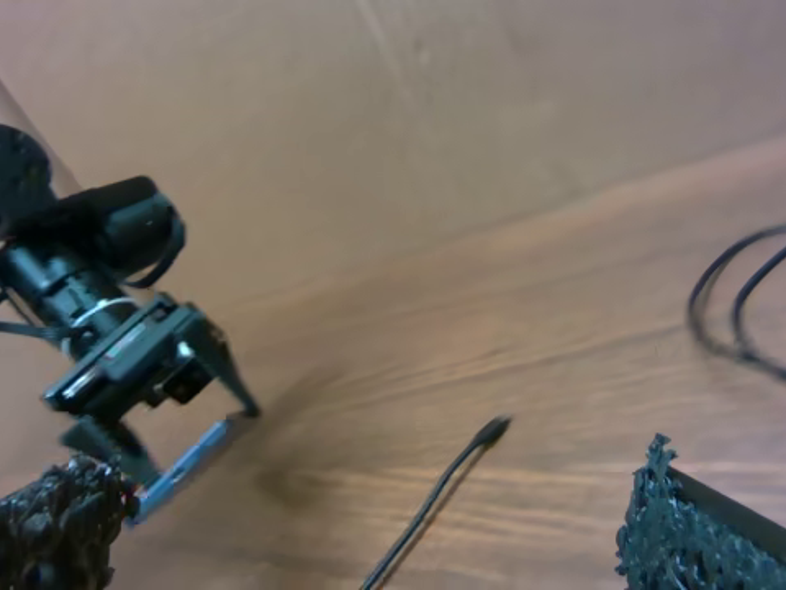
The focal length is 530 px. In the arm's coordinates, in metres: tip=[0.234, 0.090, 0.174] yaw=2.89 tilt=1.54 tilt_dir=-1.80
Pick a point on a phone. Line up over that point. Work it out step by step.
Phone: pixel (195, 454)
Going straight down, the gripper lands: below the picture
Error right in the picture ≈ -0.147 m
Error up in the picture ≈ 0.142 m
Picture right, in the arm's axes = (cos(yaw), sin(yaw)) = (cos(2.89), sin(2.89)) = (-0.969, 0.249)
Picture up, in the arm's axes = (-sin(yaw), cos(yaw)) = (-0.249, -0.969)
Move = error right * picture right + error up * picture up = -0.147 * (-0.969, 0.249) + 0.142 * (-0.249, -0.969) = (0.107, -0.174) m
Goal = tip + move = (0.234, 0.090) + (0.107, -0.174) = (0.341, -0.084) m
Distance to move = sqrt(0.107^2 + (-0.174)^2) = 0.204 m
Already lined up (within 0.02 m)? 0.204 >= 0.02, so no
